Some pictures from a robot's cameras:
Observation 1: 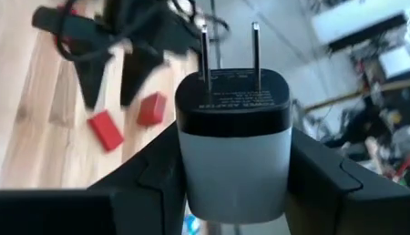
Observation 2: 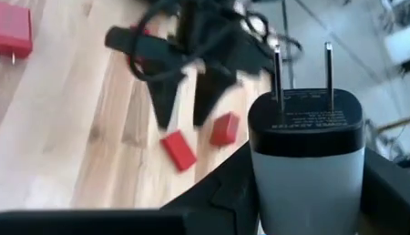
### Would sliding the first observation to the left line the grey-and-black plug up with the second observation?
no

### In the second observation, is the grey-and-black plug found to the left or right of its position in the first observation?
right

